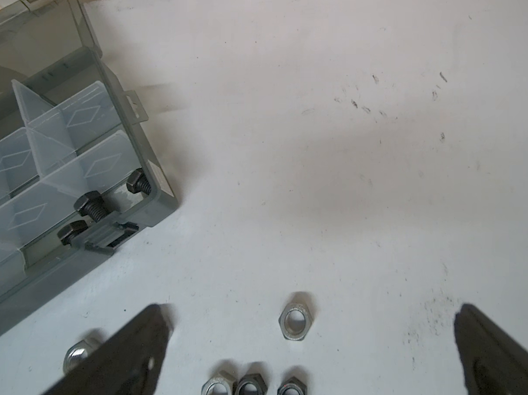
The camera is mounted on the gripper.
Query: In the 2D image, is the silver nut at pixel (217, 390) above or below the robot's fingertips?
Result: below
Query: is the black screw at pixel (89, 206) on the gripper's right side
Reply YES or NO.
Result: NO
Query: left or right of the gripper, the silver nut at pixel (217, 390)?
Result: left
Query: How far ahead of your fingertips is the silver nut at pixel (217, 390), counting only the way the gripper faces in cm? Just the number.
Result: 6.2
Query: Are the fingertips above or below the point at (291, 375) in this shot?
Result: above
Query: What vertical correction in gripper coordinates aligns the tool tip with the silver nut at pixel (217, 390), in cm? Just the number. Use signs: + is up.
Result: -16.3
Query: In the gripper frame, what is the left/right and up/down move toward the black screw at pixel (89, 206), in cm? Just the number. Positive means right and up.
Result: (-20.8, -7.5)
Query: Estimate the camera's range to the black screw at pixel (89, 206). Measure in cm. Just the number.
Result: 27.7
